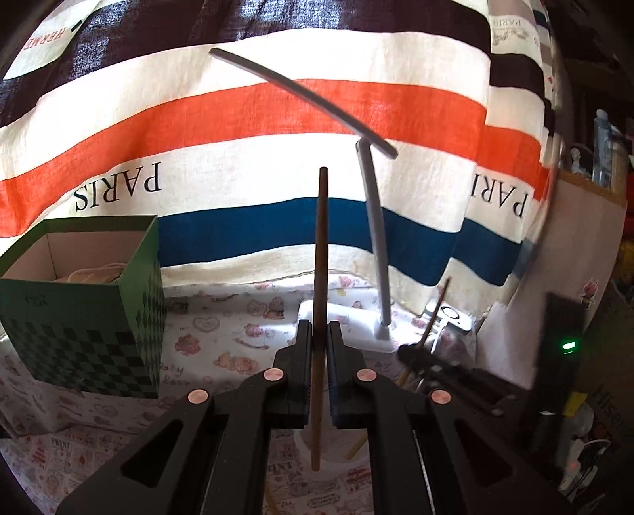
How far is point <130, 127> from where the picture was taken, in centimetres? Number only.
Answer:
16.4
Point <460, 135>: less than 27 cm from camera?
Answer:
yep
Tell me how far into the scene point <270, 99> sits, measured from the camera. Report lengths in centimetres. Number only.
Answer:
20.8
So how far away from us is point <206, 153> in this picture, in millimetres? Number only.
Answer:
226
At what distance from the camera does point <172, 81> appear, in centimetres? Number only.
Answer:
16.1
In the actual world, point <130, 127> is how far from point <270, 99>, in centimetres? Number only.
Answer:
15.2
